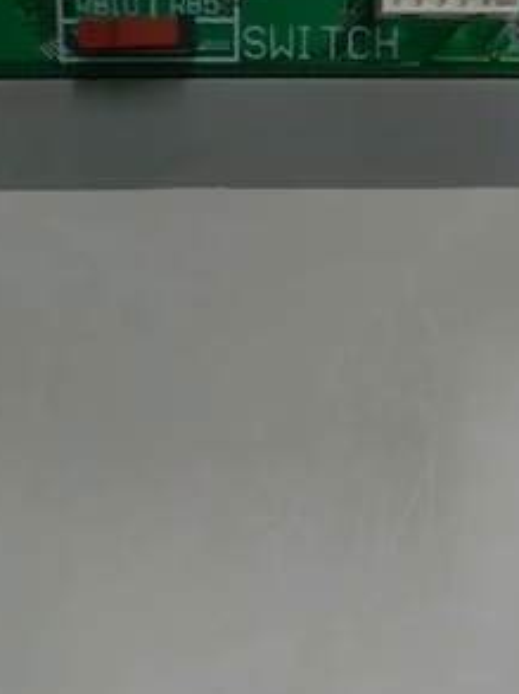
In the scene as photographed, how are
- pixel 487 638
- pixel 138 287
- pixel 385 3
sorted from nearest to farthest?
pixel 385 3, pixel 138 287, pixel 487 638

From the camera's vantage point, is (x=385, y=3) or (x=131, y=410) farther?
(x=131, y=410)

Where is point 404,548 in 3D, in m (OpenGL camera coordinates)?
(0.039, -0.054, -0.252)

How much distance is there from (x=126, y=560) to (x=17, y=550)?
0.096ft

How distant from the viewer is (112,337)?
23.9 cm

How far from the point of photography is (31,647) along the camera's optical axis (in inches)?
10.17

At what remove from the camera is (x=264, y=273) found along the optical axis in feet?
0.773

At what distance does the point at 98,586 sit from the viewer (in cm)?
25.4

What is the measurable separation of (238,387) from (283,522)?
39 millimetres

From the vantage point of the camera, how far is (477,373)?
0.241m

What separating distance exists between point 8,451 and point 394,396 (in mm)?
102

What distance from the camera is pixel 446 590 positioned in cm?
25.5

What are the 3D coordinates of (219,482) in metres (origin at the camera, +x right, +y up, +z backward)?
(-0.011, -0.035, -0.248)

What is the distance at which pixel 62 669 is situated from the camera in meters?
0.260

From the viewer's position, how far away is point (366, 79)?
85 millimetres

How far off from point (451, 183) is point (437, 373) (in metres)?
0.158

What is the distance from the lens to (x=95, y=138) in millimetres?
86

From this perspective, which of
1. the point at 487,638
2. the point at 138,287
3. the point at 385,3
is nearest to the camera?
the point at 385,3

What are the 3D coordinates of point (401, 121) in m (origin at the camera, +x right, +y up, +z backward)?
(0.013, 0.021, -0.086)

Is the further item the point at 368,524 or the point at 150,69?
the point at 368,524

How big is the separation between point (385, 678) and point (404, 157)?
20.6cm

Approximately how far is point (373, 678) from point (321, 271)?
0.115m

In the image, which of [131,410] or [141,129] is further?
[131,410]
